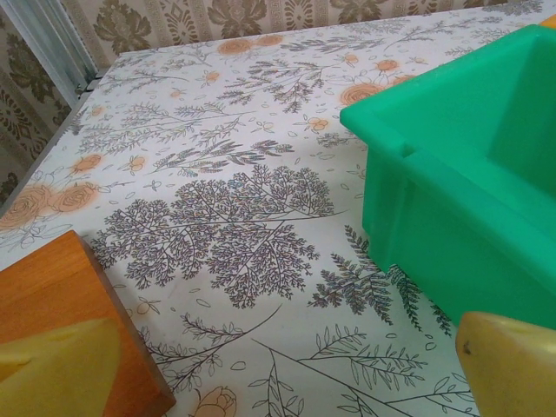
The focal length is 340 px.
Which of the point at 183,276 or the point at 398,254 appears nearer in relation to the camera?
the point at 398,254

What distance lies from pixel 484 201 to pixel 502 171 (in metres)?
0.132

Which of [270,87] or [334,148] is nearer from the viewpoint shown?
[334,148]

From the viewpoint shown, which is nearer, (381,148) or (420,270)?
(381,148)

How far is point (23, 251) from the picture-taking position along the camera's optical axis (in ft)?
0.726

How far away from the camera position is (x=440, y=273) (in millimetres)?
144

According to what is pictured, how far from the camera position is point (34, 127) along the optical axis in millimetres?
374

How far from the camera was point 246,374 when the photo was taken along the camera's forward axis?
6.04 inches

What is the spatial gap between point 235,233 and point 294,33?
0.286m

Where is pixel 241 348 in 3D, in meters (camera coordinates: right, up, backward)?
(-0.019, -0.067, -0.161)

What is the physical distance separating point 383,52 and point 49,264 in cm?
32.9

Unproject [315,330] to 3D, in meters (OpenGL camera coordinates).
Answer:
(0.017, -0.058, -0.162)

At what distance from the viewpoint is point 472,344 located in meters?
0.087

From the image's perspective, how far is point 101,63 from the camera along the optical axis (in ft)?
1.432

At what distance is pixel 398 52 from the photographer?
328 millimetres

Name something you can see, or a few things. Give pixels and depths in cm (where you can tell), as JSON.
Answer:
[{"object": "green bin", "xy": [469, 174]}, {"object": "orange sheet", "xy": [52, 304], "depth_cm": 17.0}]

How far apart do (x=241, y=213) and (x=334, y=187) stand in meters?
0.063

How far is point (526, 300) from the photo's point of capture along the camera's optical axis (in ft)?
0.353
